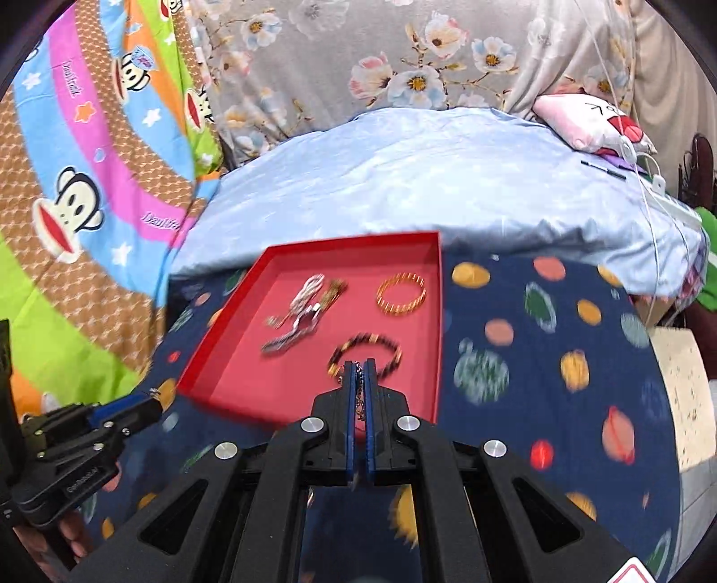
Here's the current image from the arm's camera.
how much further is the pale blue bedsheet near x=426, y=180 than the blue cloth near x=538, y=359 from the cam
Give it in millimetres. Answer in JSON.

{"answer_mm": 249}

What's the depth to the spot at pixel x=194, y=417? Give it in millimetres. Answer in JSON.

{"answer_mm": 250}

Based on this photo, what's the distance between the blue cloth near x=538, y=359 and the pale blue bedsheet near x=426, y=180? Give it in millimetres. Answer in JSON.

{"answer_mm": 376}

